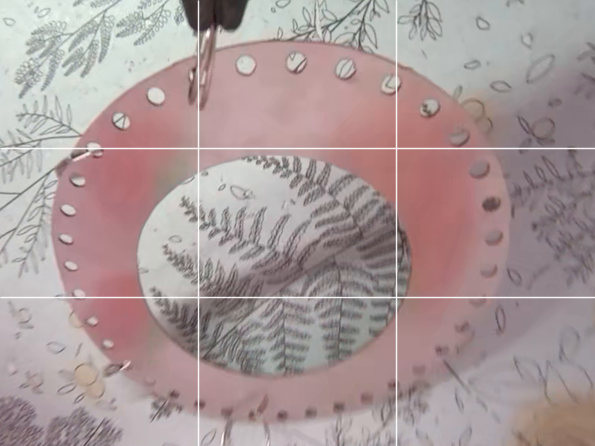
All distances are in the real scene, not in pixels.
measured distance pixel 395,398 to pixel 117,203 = 0.127m.
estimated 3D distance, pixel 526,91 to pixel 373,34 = 0.055m.
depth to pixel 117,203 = 0.142m.
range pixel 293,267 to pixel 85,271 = 0.080m.
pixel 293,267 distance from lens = 0.190m.
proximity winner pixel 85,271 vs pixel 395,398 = Pixel 85,271.
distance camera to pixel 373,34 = 0.188m.
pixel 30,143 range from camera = 0.191m.
